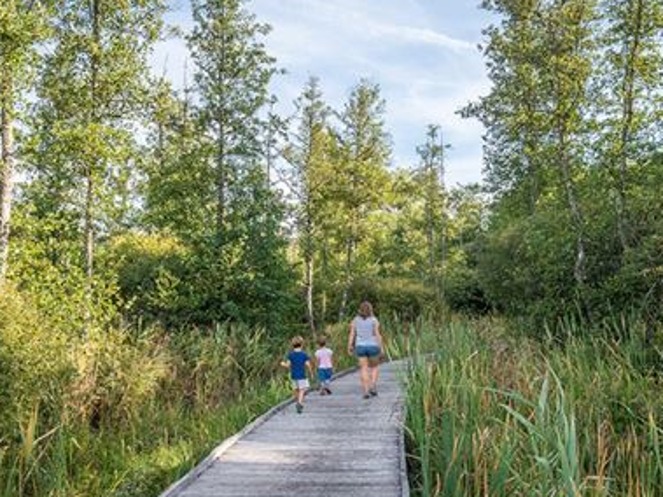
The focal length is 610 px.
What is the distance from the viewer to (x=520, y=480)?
155 inches

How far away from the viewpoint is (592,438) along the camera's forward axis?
18.4 feet

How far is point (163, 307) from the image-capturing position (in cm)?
1871

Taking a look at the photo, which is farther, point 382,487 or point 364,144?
point 364,144

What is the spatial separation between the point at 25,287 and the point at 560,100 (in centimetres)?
1326

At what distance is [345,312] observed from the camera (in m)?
26.7

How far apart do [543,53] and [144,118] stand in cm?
1010

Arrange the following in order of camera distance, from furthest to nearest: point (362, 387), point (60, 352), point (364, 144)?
1. point (364, 144)
2. point (362, 387)
3. point (60, 352)

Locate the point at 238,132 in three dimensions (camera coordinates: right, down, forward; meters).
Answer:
(-3.21, -4.00, 20.39)

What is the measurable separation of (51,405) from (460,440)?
18.7ft

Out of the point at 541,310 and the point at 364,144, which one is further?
the point at 364,144

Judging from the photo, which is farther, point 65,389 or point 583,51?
point 583,51

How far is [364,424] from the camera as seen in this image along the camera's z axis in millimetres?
9072

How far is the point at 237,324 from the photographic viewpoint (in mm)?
18355

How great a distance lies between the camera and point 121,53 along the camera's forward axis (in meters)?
12.9

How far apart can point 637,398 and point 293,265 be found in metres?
15.1

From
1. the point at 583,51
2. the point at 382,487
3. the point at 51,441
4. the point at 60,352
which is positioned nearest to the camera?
the point at 382,487

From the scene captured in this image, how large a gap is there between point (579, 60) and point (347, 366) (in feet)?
35.4

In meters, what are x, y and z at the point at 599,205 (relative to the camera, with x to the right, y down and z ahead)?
(6.11, -1.02, 14.51)

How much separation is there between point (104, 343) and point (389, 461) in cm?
631

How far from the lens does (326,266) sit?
29.2m

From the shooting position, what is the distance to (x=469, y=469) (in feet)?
18.9

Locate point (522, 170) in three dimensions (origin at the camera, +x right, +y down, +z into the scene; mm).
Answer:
(7601, -3177, 24968)
